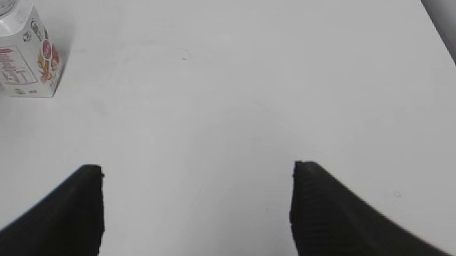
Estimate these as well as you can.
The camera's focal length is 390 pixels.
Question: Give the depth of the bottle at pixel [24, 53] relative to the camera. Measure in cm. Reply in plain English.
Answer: 39.6 cm.

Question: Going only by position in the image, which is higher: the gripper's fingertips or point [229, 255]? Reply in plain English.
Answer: The gripper's fingertips are higher in the image.

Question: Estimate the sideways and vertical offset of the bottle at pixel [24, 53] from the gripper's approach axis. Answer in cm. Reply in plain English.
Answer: You'd move 17.0 cm to the left and 3.8 cm down.

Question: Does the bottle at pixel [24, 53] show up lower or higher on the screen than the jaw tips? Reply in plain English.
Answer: The bottle at pixel [24, 53] is higher in the picture.

